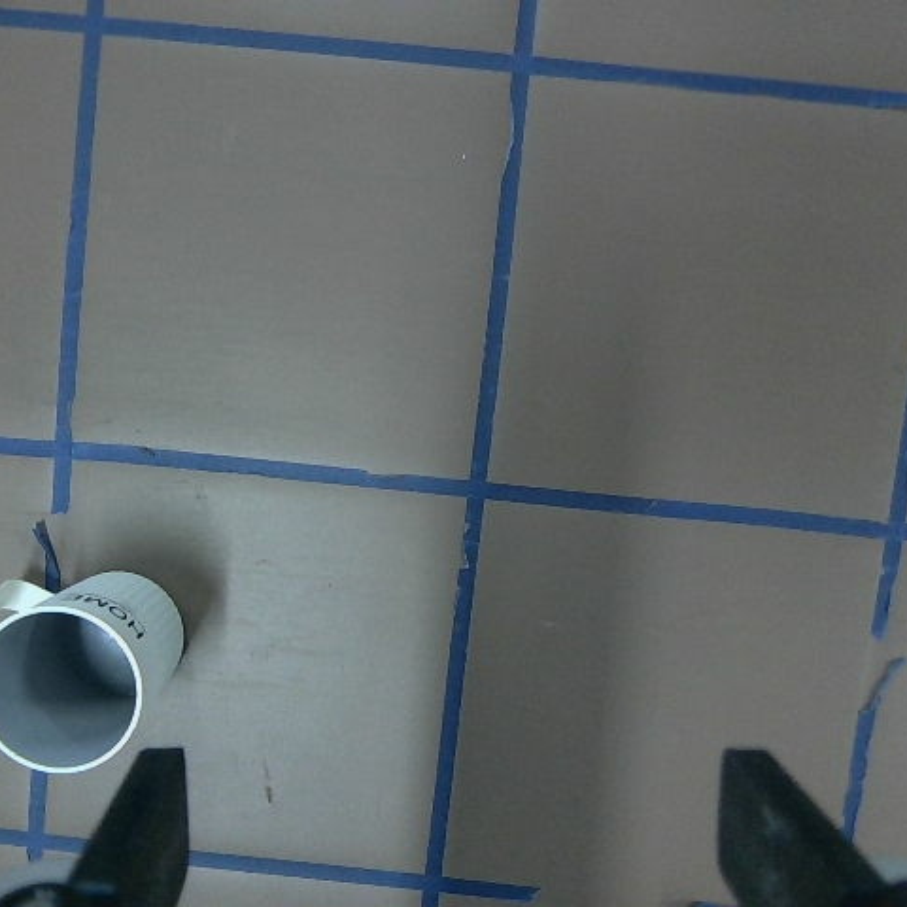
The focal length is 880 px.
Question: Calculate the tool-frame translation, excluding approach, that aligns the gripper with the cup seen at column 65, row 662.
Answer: left by 7.8 inches and down by 4.0 inches

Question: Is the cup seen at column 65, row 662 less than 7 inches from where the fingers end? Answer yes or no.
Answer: no

